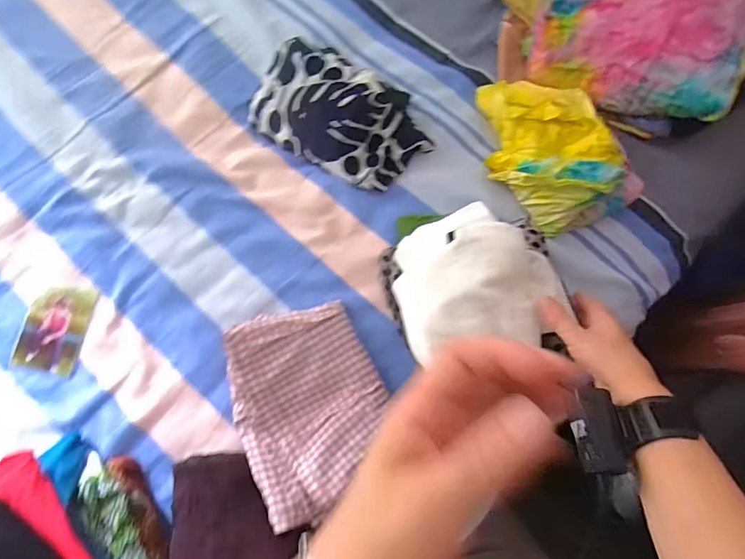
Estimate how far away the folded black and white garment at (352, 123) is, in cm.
65.7
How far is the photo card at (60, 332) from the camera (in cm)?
62.7
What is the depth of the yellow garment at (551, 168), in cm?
60.9
